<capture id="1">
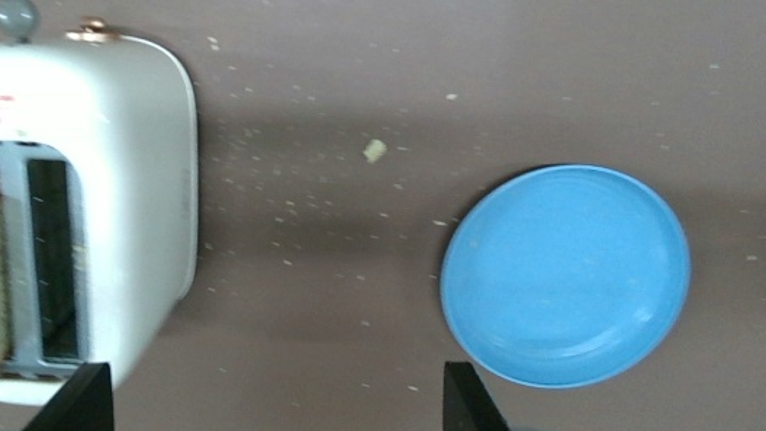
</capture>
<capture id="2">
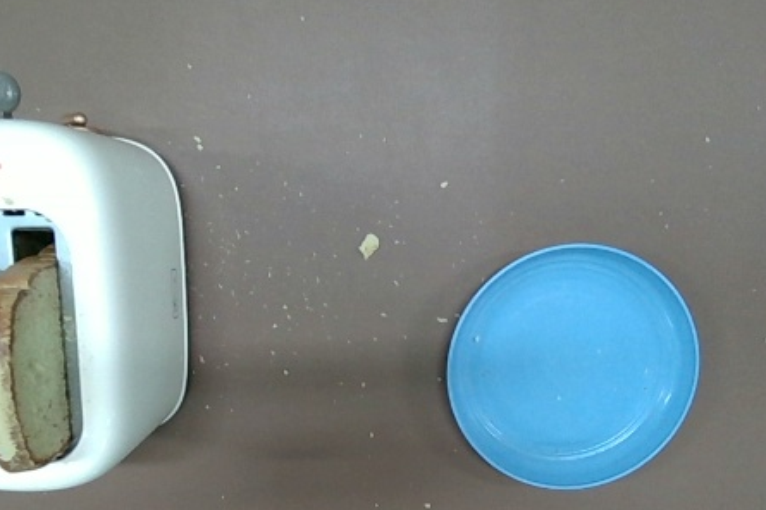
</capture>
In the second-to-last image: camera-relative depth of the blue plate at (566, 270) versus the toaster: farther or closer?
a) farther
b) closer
a
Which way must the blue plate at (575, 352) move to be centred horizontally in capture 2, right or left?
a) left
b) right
a
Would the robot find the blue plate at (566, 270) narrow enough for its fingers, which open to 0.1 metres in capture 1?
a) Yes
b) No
b
